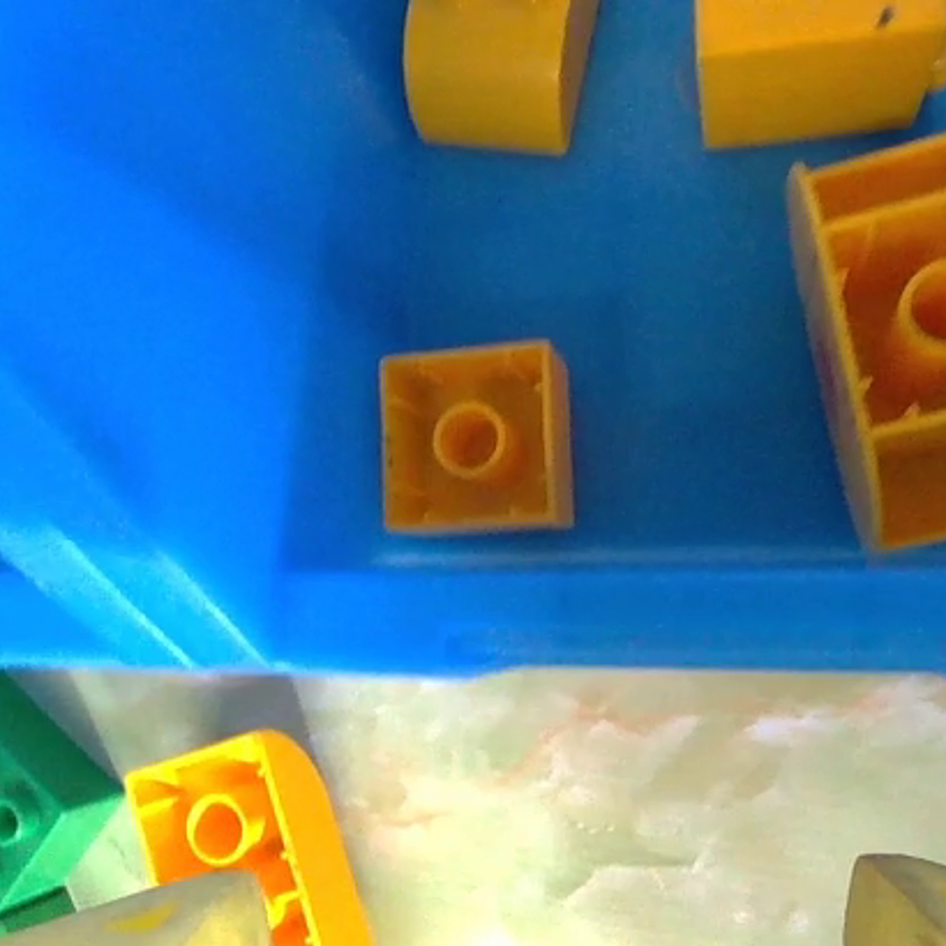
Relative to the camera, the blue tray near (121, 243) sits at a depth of 10.2 centimetres.
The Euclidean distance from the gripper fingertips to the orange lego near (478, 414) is 9.3 centimetres.
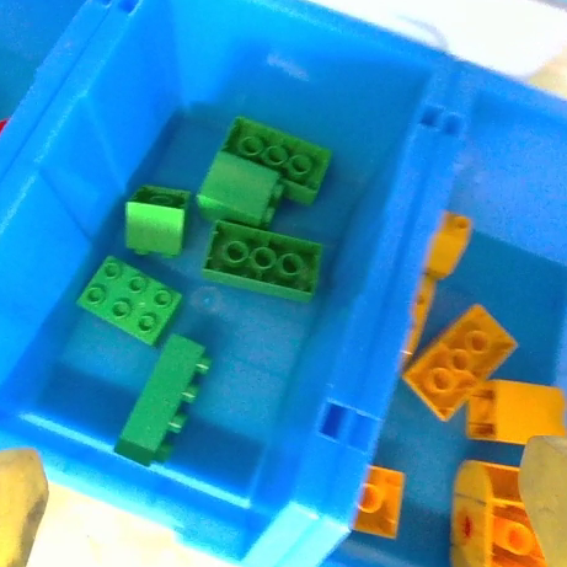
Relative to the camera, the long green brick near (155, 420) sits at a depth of 23.3 centimetres.
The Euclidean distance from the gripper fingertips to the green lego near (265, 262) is 19.1 centimetres.
